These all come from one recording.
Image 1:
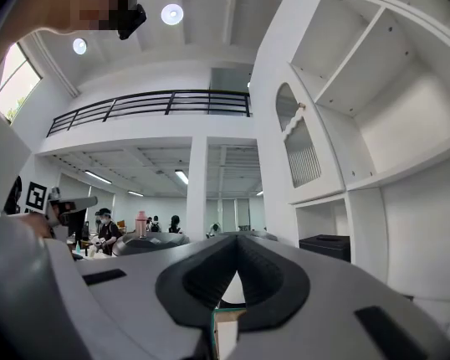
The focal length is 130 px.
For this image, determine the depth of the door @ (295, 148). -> Approximately 0.50 m
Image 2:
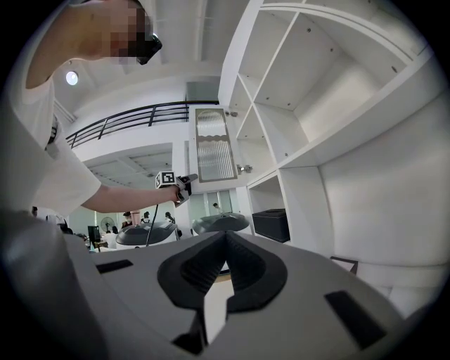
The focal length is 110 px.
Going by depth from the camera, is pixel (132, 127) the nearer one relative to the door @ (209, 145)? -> No
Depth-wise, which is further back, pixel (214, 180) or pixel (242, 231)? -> Pixel (242, 231)
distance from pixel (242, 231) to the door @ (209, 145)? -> Approximately 0.71 m
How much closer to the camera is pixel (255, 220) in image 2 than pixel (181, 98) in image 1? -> 1.77 m
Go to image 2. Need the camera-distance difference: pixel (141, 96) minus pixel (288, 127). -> Approximately 1.90 m
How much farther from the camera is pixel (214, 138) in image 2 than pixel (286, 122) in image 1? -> 0.10 m
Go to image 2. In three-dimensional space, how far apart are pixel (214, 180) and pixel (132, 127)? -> Approximately 2.77 m
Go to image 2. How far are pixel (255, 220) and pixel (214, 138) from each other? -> Approximately 0.53 m
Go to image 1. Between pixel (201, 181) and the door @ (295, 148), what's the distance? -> Approximately 1.31 m
